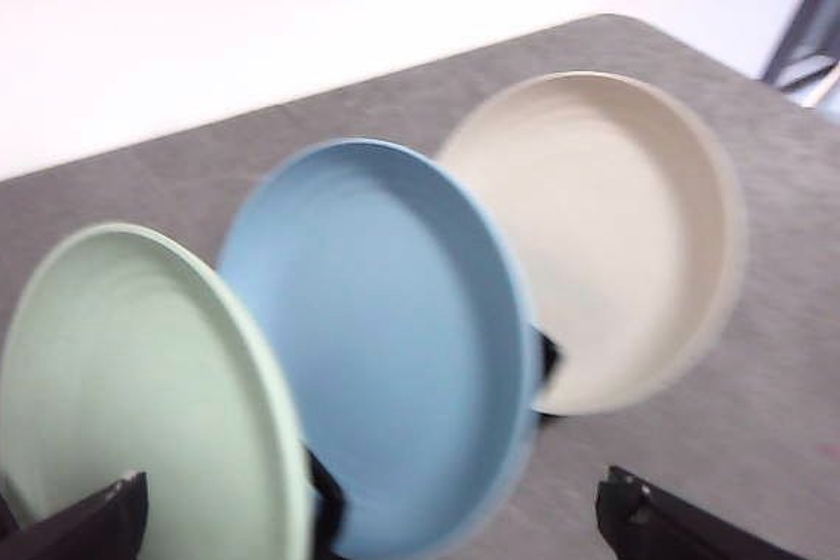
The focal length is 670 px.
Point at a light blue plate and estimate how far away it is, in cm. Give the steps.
Pixel: (387, 347)
Endpoints: (314, 145), (473, 527)
Apparent span = √((473 − 314)² + (527 − 145)²) = 414 px
Physical span ≈ 19.8 cm
Depth = focal length × physical span / apparent span = 670 × 19.8 / 414 = 32.0 cm
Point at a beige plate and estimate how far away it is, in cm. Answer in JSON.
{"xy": [605, 237], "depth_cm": 41.7}
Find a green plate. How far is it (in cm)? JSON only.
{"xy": [145, 446], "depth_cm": 29.4}
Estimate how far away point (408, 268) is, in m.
0.331
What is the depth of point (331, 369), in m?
0.364
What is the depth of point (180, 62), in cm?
58.2
